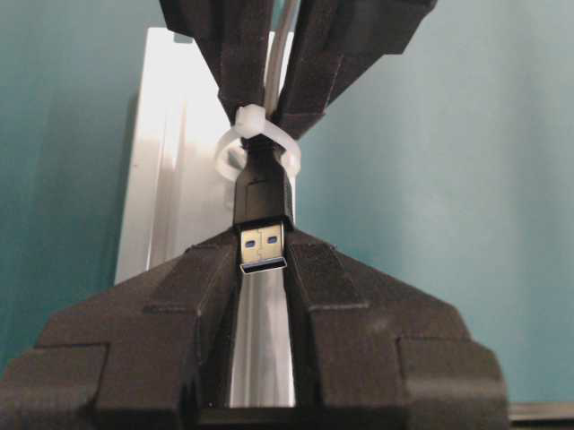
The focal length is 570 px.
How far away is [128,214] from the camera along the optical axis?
0.21 m

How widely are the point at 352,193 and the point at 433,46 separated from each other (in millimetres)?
86

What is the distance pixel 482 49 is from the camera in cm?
26.1

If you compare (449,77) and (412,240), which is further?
(449,77)

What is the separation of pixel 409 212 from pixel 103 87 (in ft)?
0.46

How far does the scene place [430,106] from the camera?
0.814 ft

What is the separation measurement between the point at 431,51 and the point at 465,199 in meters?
0.07

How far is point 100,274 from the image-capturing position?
21.4cm

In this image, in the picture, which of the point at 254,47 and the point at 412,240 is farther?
the point at 412,240

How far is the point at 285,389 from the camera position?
18.8 cm

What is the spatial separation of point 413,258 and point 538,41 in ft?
0.42

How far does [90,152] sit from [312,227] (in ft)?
0.31

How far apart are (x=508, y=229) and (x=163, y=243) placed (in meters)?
0.13

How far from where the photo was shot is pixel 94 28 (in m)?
0.26

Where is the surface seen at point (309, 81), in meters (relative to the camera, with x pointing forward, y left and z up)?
(0.128, -0.008, 0.029)

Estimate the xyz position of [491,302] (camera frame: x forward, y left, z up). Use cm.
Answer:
(21.5, -8.1, -3.4)

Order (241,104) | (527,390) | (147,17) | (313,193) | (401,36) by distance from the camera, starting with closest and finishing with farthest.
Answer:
(401,36), (241,104), (527,390), (313,193), (147,17)

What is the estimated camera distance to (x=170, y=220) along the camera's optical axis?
21.1 centimetres

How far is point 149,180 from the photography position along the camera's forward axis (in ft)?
0.70

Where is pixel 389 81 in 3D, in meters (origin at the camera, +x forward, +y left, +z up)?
(0.252, -0.050, 0.058)

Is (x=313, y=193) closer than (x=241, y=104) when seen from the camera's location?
No

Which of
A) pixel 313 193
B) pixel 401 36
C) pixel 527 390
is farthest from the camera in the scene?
pixel 313 193

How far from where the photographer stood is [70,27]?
0.26 metres
